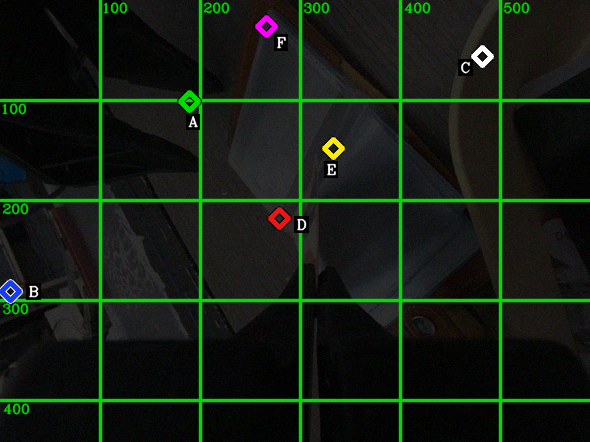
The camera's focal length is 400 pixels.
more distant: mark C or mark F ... Mark F
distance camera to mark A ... 28.6 cm
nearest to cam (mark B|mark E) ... Mark E
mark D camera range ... 21.9 cm
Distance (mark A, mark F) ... 12.4 cm
